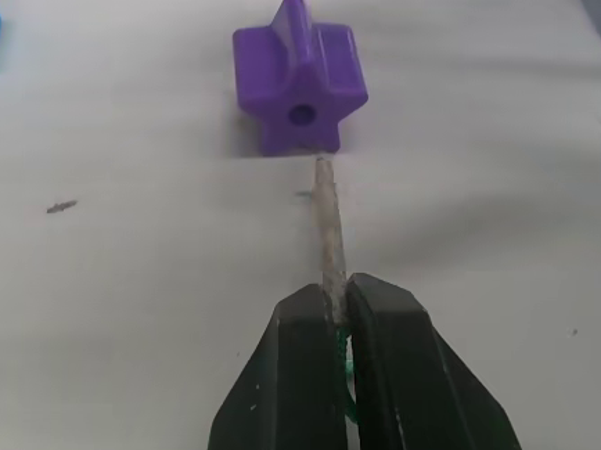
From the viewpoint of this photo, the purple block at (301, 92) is 0.135 m away.
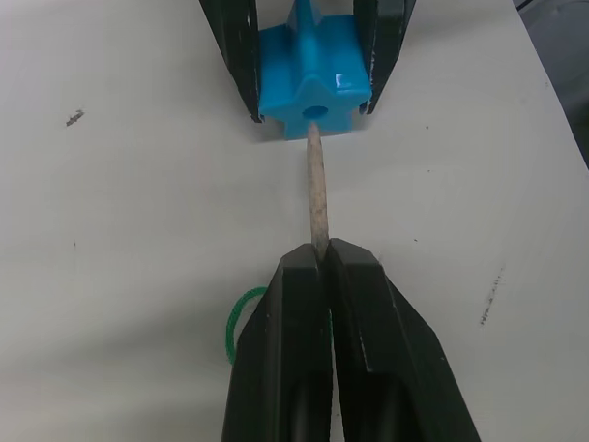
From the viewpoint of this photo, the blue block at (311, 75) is 0.105 m away.
